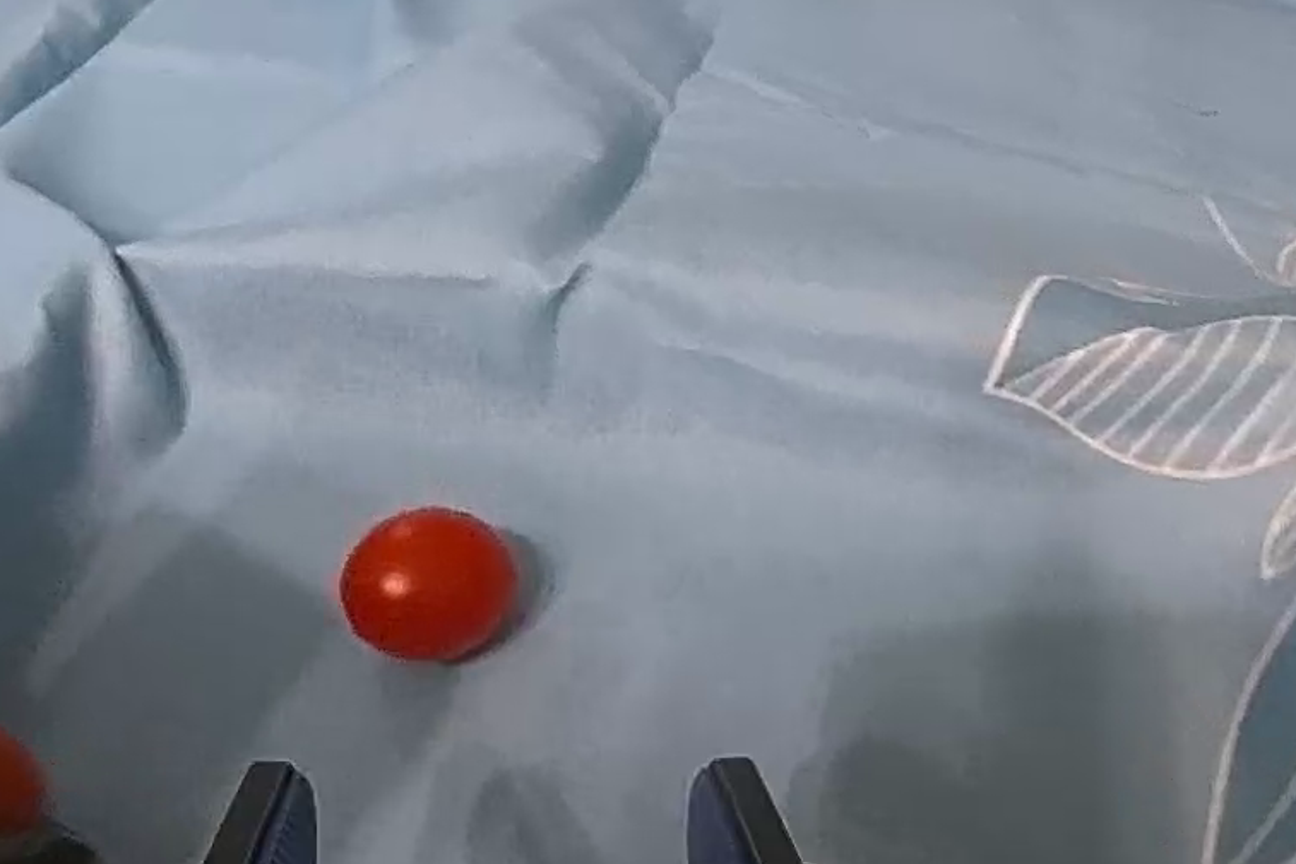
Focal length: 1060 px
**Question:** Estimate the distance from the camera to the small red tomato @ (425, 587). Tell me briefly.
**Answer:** 17.3 centimeters.

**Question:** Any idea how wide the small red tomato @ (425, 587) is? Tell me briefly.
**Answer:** 3.0 centimeters

